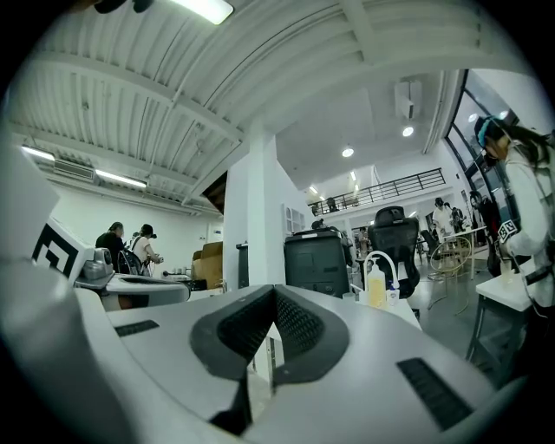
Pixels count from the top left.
**Question:** the depth at the spot at pixel (207, 199) in m?
**Answer:** 3.34

**Question:** Taking the spot at pixel (242, 166) as the reference, how far behind it is the spot at pixel (360, 205) in depth in m?
**Answer:** 3.42

**Question:** Is the spot at pixel (389, 297) at a shallower depth than the spot at pixel (251, 166)? Return a boolean.
**Answer:** True

**Question:** Give me the depth of the spot at pixel (196, 158). Answer in m.
**Answer:** 2.15

